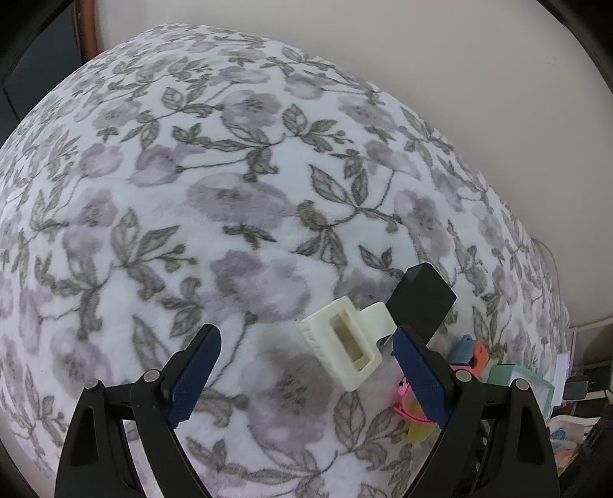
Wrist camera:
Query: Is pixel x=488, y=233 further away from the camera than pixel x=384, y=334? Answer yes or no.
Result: Yes
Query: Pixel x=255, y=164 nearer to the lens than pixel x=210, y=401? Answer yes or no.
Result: No
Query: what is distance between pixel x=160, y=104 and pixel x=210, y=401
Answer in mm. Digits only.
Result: 287
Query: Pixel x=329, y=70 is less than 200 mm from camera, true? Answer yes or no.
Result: No
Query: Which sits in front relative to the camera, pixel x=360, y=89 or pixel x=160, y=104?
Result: pixel x=160, y=104
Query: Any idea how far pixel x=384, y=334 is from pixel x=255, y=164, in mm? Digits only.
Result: 160
